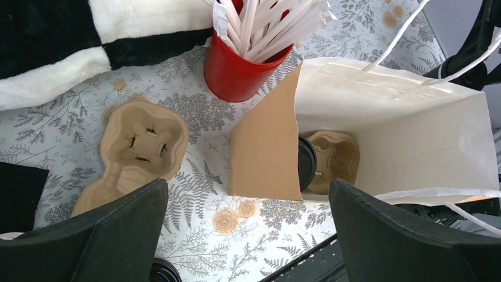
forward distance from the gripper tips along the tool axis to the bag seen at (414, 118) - 17.5 cm.
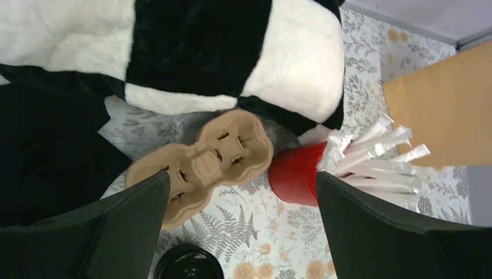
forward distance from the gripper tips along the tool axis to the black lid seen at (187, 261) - 1.2 cm.
